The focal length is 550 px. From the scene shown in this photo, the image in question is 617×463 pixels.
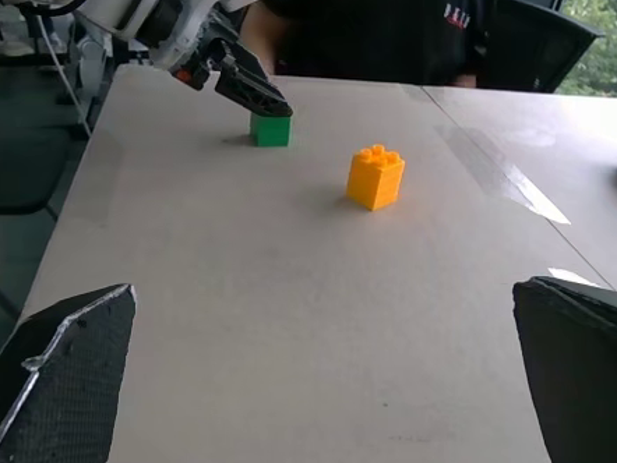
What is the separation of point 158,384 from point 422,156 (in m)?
0.35

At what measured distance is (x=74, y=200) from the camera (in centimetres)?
39.2

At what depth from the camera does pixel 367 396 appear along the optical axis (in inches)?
10.70

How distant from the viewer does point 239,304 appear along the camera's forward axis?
0.32 meters

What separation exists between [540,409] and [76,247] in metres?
0.32

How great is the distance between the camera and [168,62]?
42.3 cm

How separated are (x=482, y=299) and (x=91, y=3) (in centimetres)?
33.2

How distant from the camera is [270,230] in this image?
387 mm

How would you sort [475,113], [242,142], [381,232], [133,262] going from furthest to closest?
[475,113] → [242,142] → [381,232] → [133,262]

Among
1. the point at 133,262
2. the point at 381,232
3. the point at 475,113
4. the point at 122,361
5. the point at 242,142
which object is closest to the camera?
the point at 122,361

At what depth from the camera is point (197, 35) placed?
16.61 inches

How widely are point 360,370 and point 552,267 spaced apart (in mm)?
187

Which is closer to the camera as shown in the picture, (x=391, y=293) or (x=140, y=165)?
(x=391, y=293)

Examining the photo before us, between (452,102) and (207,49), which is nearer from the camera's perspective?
(207,49)

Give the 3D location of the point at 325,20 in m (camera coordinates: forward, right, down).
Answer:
(0.881, 0.028, -0.340)

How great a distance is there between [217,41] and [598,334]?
1.348 ft

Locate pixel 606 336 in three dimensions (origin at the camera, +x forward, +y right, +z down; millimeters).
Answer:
(74, 39, 14)

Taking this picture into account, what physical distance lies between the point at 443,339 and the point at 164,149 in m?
0.29

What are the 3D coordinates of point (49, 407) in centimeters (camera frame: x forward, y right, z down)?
(6.6, -3.2, 2.2)

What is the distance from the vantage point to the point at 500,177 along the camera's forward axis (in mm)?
510

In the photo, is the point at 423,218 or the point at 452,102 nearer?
the point at 423,218

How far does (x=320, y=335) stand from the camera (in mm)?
304

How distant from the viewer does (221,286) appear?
1.080 feet
